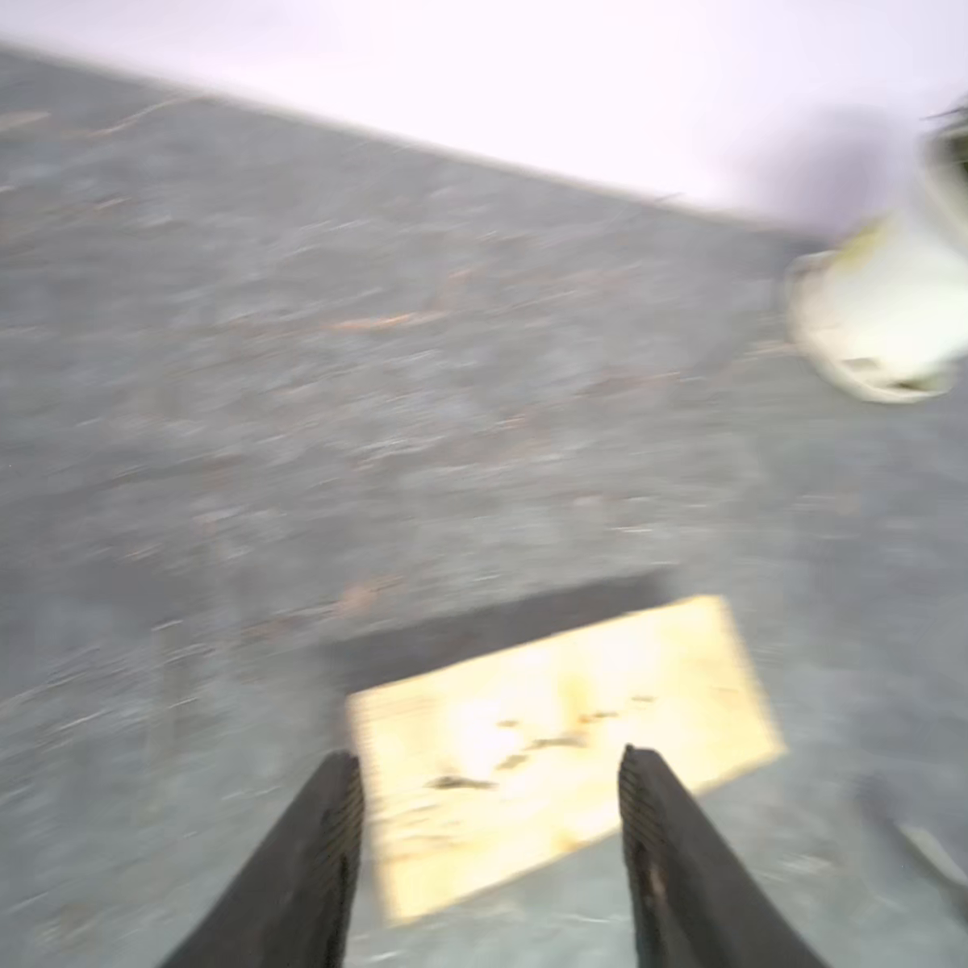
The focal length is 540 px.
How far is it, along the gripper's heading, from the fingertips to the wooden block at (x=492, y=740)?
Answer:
Around 10.0 cm forward.
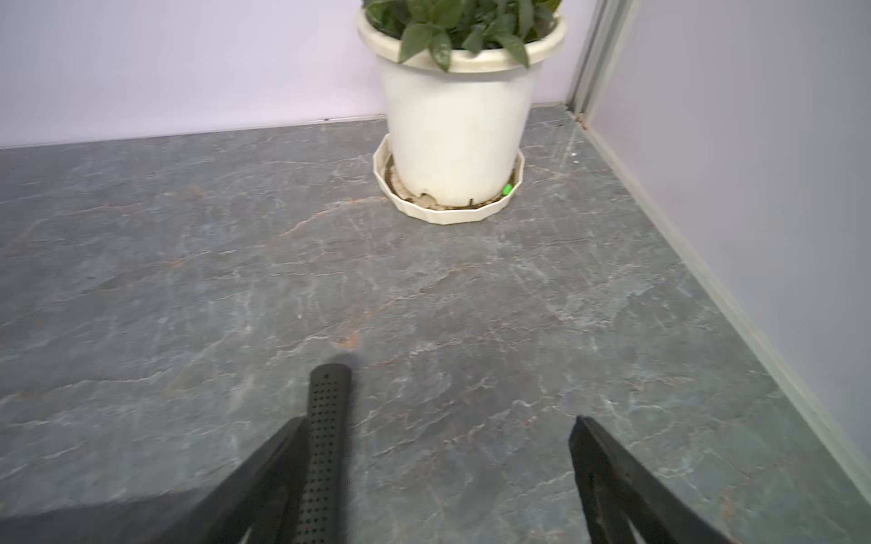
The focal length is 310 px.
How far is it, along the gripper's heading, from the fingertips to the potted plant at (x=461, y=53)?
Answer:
Around 16.7 cm forward.
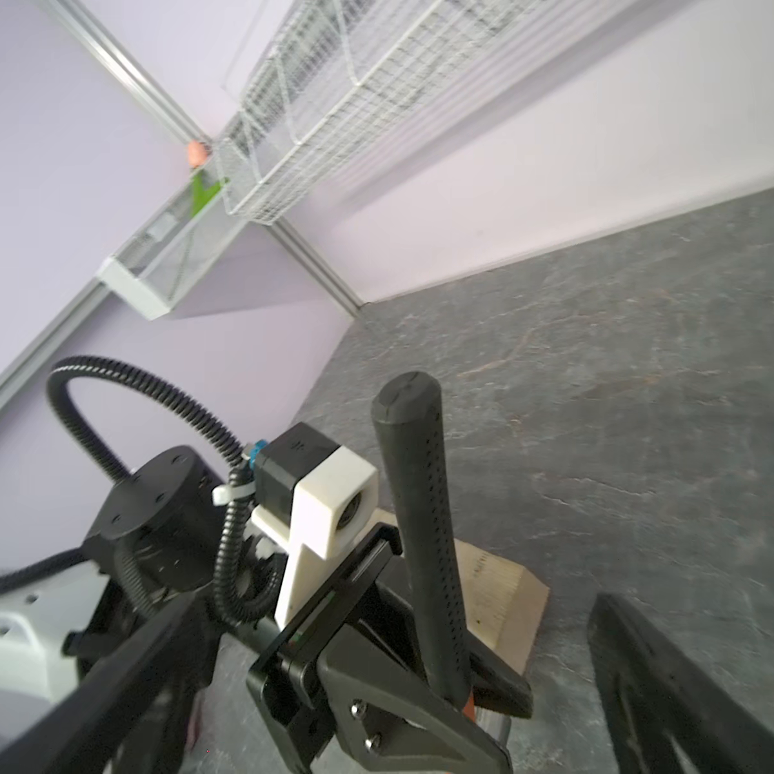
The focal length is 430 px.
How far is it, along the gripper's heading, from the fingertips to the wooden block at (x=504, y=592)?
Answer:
Around 14.9 cm forward.
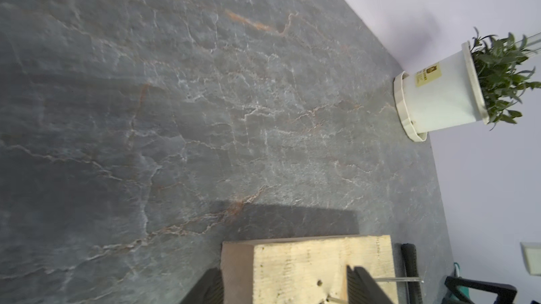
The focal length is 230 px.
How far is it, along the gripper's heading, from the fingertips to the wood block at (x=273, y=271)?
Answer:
Around 3.3 cm forward.
